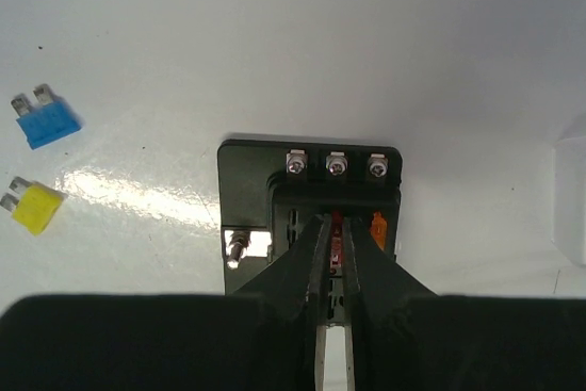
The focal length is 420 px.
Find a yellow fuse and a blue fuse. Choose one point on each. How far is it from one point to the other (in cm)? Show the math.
Yellow fuse: pixel (36, 204), depth ≈ 16.5 cm
Blue fuse: pixel (48, 123), depth ≈ 15.2 cm
Difference in the image plane ≈ 3.4 cm
Depth difference = 16.5 - 15.2 = 1.3 cm
Distance = √(difference in the image plane² + depth difference²) = √(3.4² + 1.3²) = 3.6 cm
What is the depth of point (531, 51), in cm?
14.9
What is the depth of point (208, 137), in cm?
15.8
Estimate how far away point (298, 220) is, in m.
0.155
